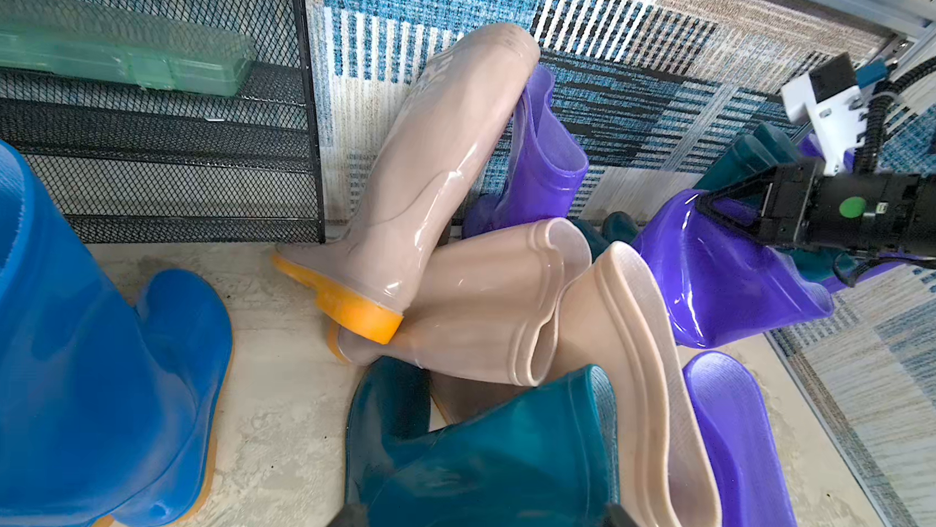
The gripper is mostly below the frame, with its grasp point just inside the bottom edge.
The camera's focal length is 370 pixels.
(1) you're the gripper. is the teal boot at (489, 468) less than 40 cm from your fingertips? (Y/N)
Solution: Y
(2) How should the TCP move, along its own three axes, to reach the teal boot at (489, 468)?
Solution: right 0.2 cm, down 11.2 cm, forward 11.7 cm
